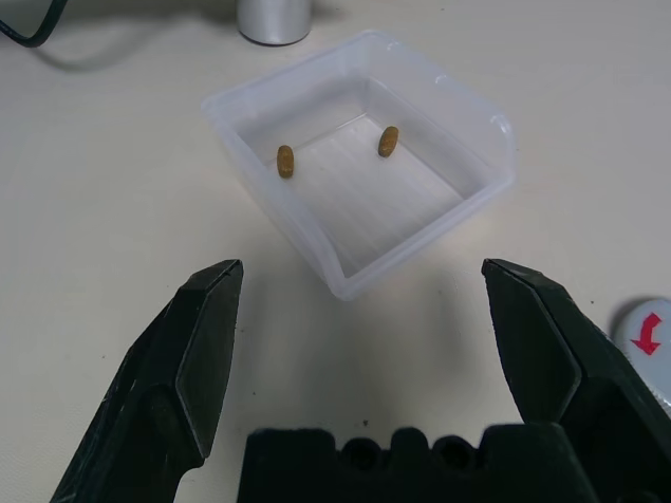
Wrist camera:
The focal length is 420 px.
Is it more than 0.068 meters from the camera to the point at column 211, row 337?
yes
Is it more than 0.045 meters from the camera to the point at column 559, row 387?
yes
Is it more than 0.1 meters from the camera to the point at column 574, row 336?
no
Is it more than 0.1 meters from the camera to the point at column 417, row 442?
no
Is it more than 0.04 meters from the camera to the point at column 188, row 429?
yes
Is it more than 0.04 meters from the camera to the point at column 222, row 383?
yes
